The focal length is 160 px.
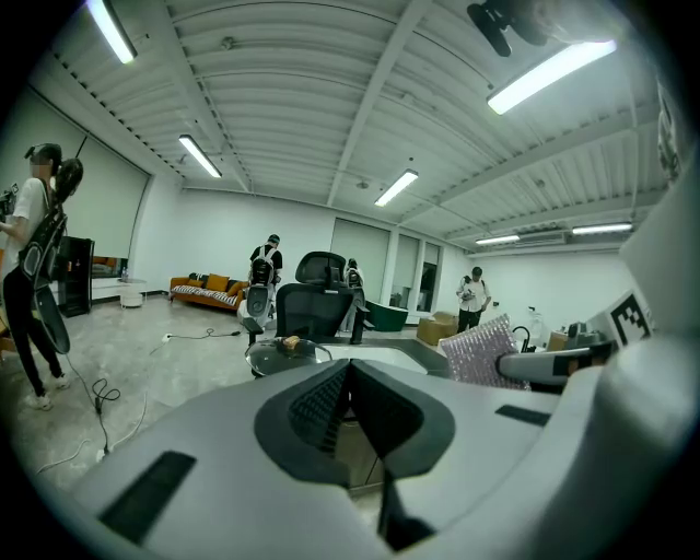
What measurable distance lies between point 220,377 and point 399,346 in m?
1.575

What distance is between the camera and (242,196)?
3279 millimetres

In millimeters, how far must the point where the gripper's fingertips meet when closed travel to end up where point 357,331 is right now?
721

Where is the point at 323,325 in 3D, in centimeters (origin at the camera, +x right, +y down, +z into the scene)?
(-16.1, 29.1, 101.4)

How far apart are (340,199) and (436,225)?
8.977ft

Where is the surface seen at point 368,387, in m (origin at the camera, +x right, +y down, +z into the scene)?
(0.011, 0.063, 0.086)

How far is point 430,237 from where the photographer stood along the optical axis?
4.735 metres

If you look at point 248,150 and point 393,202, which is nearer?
point 248,150

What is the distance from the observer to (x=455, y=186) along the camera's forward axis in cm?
232.0

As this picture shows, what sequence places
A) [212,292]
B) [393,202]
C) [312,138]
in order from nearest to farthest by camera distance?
[312,138], [212,292], [393,202]

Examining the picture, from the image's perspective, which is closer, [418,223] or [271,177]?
[271,177]

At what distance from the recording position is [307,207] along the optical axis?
3.755 meters

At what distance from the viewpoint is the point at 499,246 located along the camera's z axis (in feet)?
13.031

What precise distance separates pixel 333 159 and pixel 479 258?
546.3cm

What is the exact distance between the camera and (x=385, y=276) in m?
4.407

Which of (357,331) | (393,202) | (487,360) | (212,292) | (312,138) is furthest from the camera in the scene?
(393,202)

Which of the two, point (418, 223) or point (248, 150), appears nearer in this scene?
point (248, 150)

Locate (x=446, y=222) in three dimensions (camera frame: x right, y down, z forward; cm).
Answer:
(254.9, -148.4, 378.8)

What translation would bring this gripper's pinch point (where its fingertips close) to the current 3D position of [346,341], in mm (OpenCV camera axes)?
(-21, 262, 691)

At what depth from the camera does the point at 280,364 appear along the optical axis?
1.558 feet

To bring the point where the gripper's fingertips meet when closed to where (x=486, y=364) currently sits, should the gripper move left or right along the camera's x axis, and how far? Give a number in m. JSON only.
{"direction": "right", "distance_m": 0.149}

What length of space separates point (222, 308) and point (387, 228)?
4455 mm

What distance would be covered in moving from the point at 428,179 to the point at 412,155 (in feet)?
2.112

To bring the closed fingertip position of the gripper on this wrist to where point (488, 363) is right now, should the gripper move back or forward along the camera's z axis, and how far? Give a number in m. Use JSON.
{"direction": "forward", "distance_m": 0.032}

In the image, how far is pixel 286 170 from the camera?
2637 millimetres

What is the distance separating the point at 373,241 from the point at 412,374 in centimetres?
445.2

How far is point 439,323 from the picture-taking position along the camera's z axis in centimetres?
312.1
